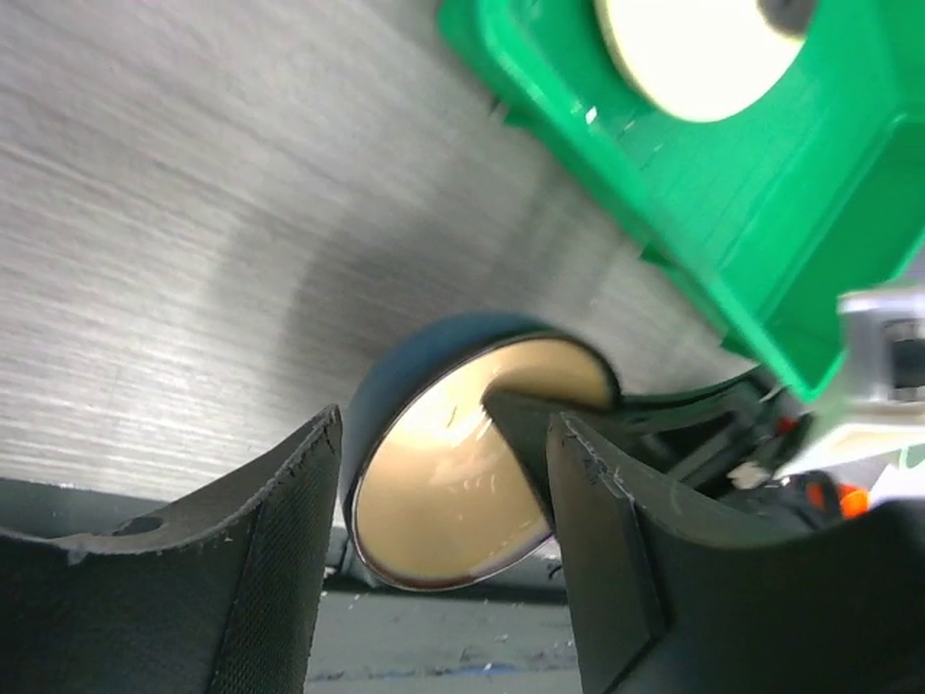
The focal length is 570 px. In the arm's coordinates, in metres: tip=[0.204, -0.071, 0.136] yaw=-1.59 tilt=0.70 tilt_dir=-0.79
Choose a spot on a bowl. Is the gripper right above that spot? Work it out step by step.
Bowl: pixel (435, 493)
Spot straight below the gripper: (308, 295)
Error right in the picture: about 0.030 m
Error up in the picture: about -0.077 m
Picture right, in the arm's axes = (cos(yaw), sin(yaw)) = (cos(-1.59), sin(-1.59)) = (-0.019, -1.000)
Picture up, in the arm's axes = (-sin(yaw), cos(yaw)) = (1.000, -0.019)
Move = error right * picture right + error up * picture up = 0.030 * (-0.019, -1.000) + (-0.077) * (1.000, -0.019) = (-0.078, -0.029) m
Goal = tip + move = (0.204, -0.071) + (-0.078, -0.029) = (0.126, -0.100) m
Distance to move = sqrt((-0.078)^2 + (-0.029)^2) = 0.083 m
Lined up (within 0.02 m)? 0.083 >= 0.02, so no
